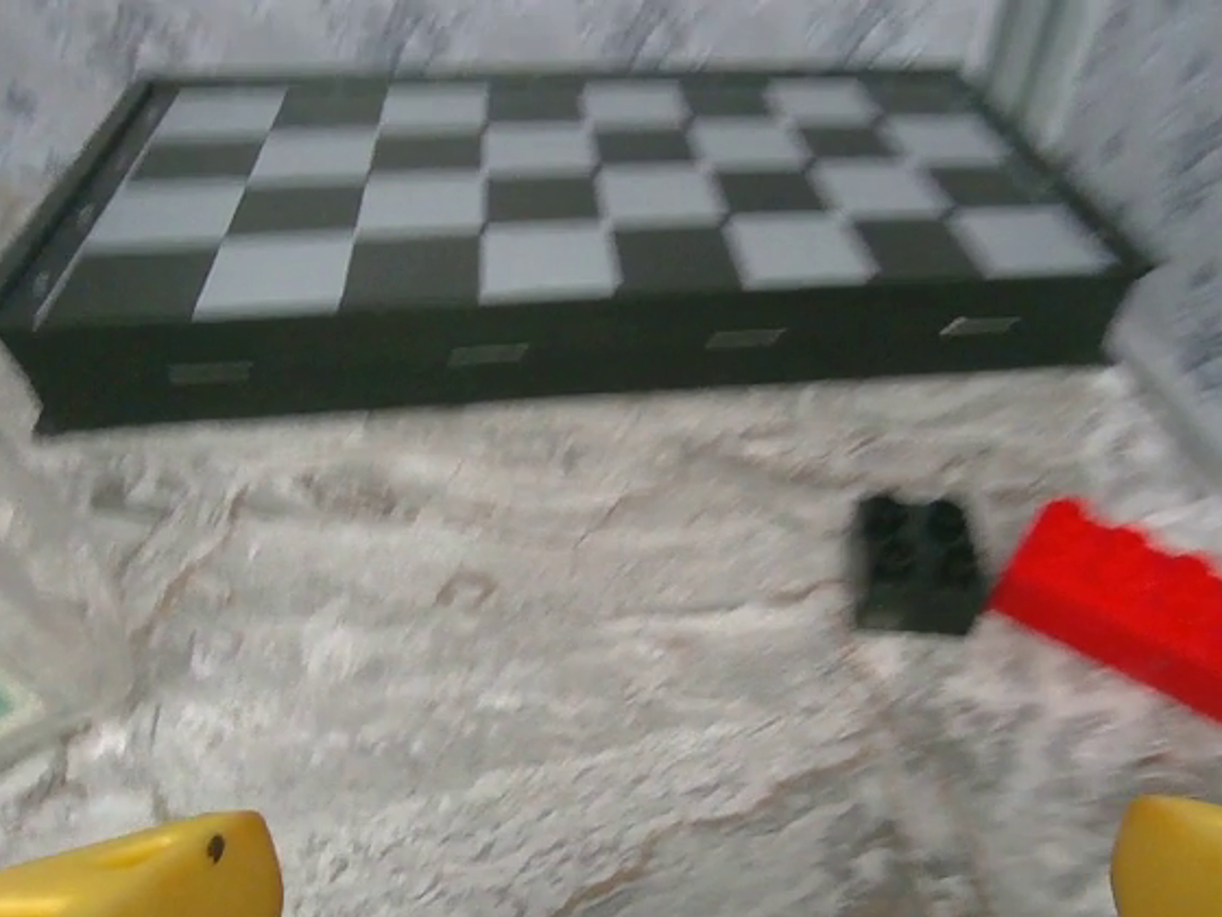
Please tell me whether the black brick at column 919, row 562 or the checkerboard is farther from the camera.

The more distant is the checkerboard.

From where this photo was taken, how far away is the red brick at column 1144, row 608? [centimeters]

20.5 cm.

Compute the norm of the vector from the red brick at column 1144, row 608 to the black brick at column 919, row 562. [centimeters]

Estimated: 5.4 cm.

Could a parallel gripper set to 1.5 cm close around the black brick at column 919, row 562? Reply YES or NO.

NO

